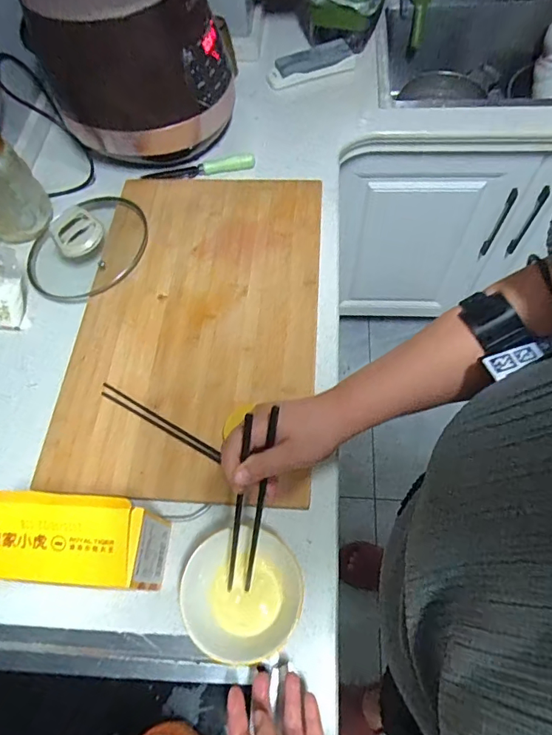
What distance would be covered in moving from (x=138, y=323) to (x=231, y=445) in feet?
1.137

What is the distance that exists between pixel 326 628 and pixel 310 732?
10.2 centimetres

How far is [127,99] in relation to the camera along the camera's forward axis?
2.381ft

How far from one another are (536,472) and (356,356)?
52.15 inches

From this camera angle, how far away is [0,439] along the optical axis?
62.7 cm

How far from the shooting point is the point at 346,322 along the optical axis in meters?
1.551

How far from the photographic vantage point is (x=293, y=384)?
612 millimetres

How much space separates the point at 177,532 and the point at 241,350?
24.8 centimetres

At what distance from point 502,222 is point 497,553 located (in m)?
1.005

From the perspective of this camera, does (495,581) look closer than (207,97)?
Yes

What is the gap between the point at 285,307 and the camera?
0.683 m

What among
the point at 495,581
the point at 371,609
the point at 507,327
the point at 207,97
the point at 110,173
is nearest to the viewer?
the point at 495,581

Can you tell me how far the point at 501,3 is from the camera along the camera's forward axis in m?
1.046

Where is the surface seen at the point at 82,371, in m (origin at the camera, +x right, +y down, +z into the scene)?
(-0.269, 0.005, 0.636)

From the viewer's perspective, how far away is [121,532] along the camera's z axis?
429mm

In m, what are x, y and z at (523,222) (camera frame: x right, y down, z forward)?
(0.571, -0.335, 1.051)

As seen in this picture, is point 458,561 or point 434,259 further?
point 434,259

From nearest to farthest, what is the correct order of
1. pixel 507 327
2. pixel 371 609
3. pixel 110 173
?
pixel 507 327, pixel 110 173, pixel 371 609

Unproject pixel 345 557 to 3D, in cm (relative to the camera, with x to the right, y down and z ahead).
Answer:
(19.1, 51.9, 125.5)

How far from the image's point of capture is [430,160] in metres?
0.919

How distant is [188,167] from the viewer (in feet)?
2.772

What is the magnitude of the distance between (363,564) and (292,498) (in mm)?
810

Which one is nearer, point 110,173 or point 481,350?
point 481,350
